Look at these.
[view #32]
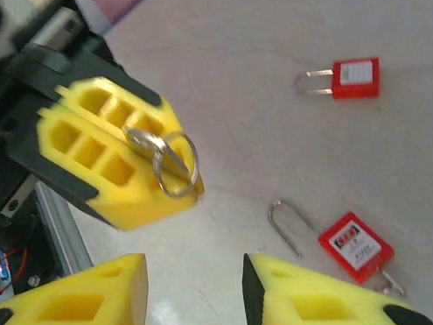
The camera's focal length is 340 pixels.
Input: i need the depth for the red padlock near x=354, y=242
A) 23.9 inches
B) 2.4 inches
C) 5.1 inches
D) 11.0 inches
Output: D
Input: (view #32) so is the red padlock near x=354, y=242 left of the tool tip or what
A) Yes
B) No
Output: B
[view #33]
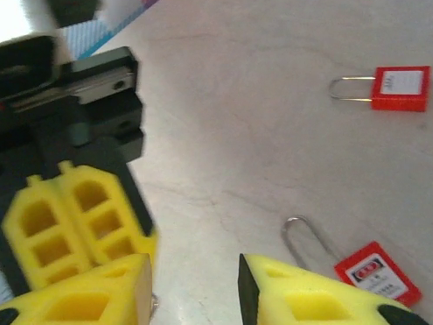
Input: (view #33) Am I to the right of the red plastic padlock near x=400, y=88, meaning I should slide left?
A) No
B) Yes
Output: A
